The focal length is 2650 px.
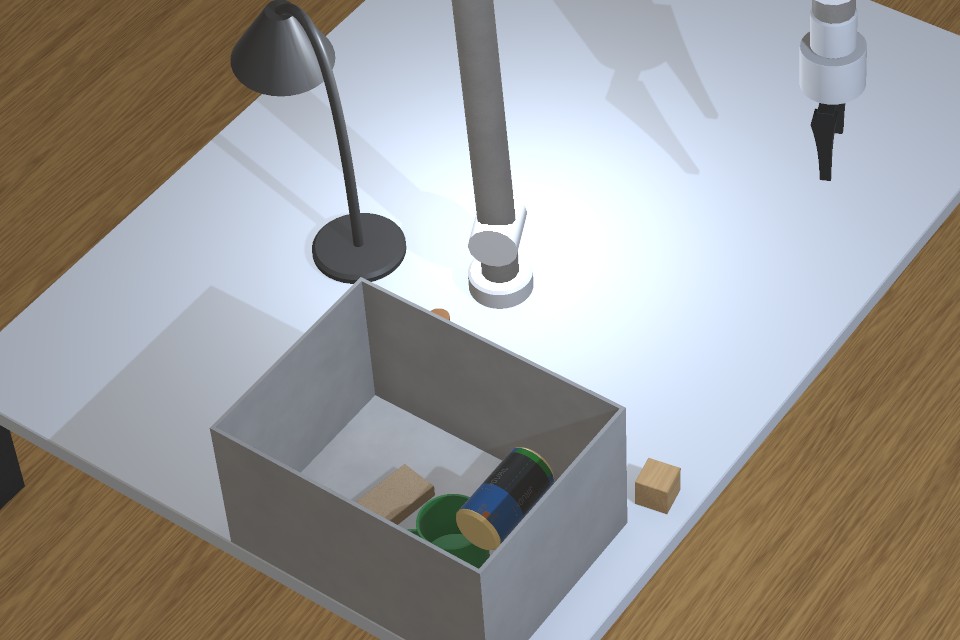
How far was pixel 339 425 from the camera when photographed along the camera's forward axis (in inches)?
135.67

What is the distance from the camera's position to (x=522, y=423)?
10.898 feet

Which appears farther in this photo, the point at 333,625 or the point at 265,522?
the point at 333,625

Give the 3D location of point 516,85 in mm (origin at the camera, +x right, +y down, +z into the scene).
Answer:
(54, -345, 3902)

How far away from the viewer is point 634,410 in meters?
3.458

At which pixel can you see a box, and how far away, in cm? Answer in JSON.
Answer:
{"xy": [398, 495], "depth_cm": 335.0}

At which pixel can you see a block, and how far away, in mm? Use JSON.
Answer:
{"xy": [657, 485], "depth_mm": 3313}

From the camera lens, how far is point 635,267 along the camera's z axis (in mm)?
3636

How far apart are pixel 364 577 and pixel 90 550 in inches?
51.13

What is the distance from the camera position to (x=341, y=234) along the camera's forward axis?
3.682 m

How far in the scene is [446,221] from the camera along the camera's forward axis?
371.5 cm

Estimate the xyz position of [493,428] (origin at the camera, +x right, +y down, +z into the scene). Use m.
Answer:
(0.017, 0.138, 3.370)

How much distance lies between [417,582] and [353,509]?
116mm

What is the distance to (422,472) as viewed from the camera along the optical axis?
3400 mm

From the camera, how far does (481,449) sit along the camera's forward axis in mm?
3420

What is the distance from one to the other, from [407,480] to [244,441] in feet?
0.764

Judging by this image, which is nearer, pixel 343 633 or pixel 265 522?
pixel 265 522

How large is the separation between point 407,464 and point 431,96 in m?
0.707

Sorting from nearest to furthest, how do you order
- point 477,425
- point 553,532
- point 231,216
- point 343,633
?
1. point 553,532
2. point 477,425
3. point 231,216
4. point 343,633
